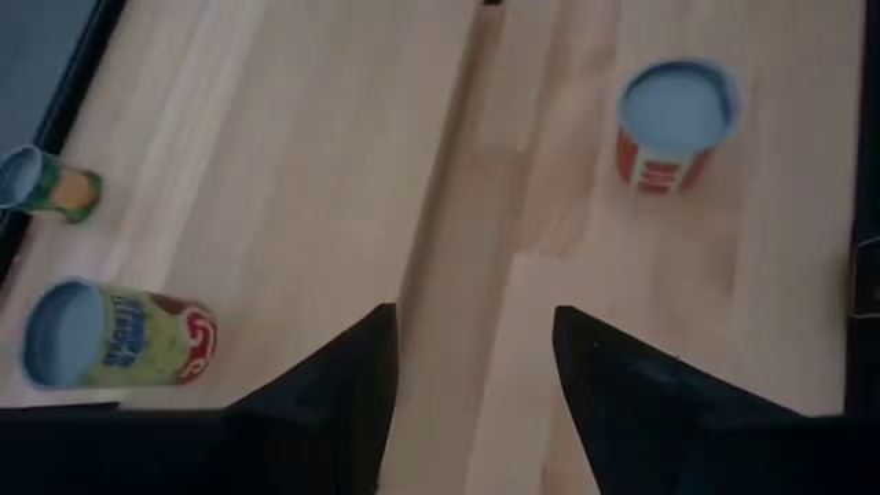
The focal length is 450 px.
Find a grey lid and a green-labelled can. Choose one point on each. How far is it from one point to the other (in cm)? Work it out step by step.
Grey lid: pixel (65, 321), depth ≈ 25.9 cm
Green-labelled can: pixel (44, 186), depth ≈ 41.5 cm
Gap across the image ≈ 18.4 cm
Depth gap = 41.5 - 25.9 = 15.6 cm
Straight-line distance = √(gap across the image² + depth gap²) = √(18.4² + 15.6²) = 24.1 cm
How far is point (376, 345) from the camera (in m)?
0.080
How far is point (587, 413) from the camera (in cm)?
8.8
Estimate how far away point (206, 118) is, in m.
0.445
